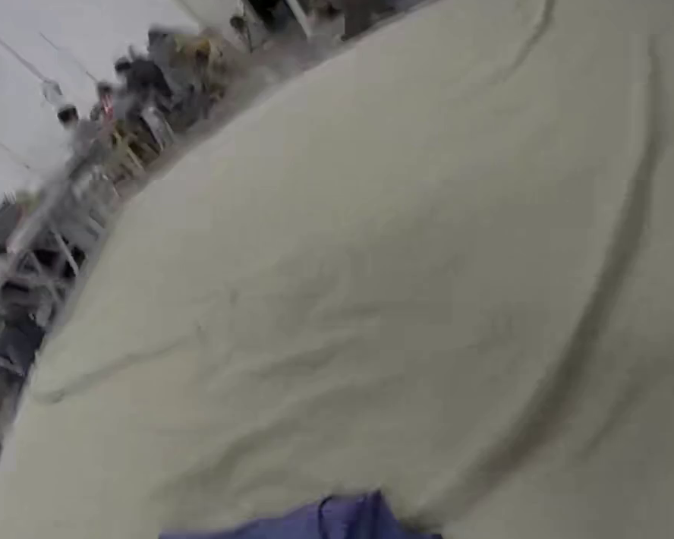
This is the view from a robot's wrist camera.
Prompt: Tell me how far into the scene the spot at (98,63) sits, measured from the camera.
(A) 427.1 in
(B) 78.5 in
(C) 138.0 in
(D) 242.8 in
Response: (D) 242.8 in

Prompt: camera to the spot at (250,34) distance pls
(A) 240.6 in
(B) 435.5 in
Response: (A) 240.6 in

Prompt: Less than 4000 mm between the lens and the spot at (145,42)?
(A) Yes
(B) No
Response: (B) No

